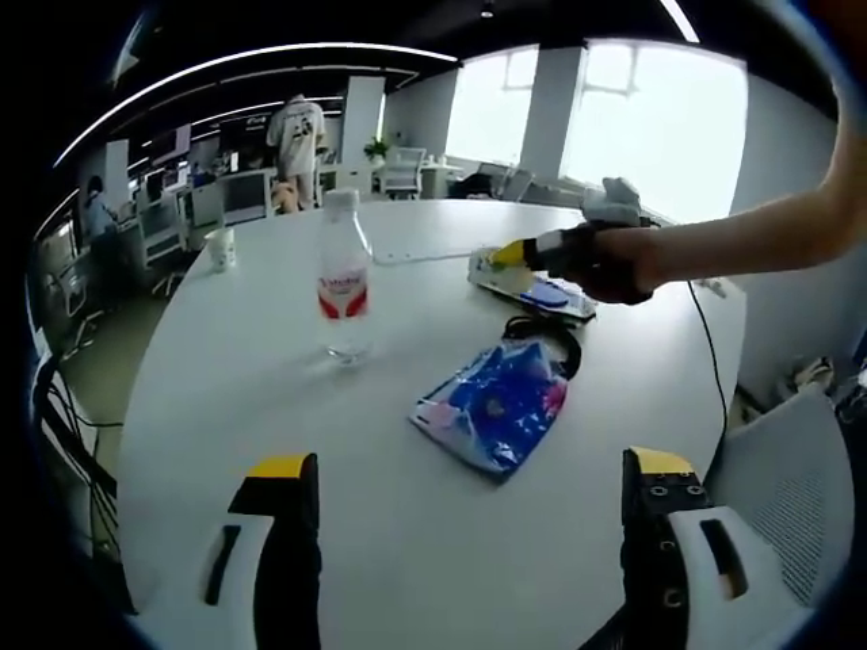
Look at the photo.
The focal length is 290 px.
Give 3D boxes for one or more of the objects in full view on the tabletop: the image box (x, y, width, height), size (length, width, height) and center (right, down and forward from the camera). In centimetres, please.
blue plastic packet: [409, 340, 159, 141], [13.6, 10.4, 3.9], [6.0, 6.6, 25.0] cm

